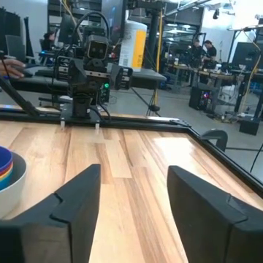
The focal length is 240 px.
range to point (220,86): 182.5 inches
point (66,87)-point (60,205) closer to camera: point (60,205)
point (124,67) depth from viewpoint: 22.7 inches
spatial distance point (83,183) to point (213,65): 195.0 inches
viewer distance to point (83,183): 3.2 inches
